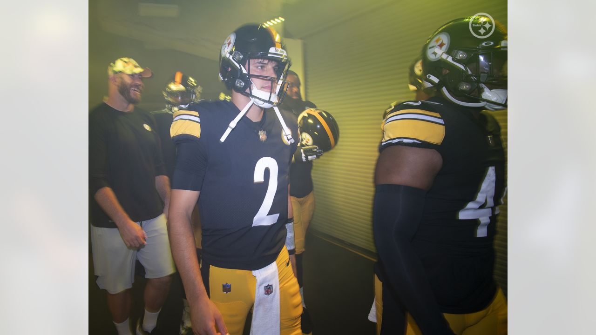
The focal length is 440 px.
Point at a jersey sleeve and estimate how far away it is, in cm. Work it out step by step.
Position in the image: (188, 151)
Edge pixels: (186, 110), (190, 190)
Size in pixels = √((190 - 186)² + (190 - 110)²) = 80 px
Real size ≈ 23.5 cm
Depth = focal length × real size / size in pixels = 440 × 23.5 / 80 = 129.2 cm
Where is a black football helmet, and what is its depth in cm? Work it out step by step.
Position in the image: (468, 62)
Edge pixels: (450, 21), (492, 110)
Size in pixels = √((492 - 450)² + (110 - 21)²) = 98 px
Real size ≈ 31.3 cm
Depth = focal length × real size / size in pixels = 440 × 31.3 / 98 = 140.5 cm
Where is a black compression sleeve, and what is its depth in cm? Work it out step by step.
Position in the image: (403, 254)
Edge pixels: (387, 184), (427, 333)
Size in pixels = √((427 - 387)² + (333 - 184)²) = 154 px
Real size ≈ 46.2 cm
Depth = focal length × real size / size in pixels = 440 × 46.2 / 154 = 132.0 cm
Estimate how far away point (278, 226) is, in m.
1.394
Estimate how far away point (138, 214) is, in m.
1.364
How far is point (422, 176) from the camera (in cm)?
129.8
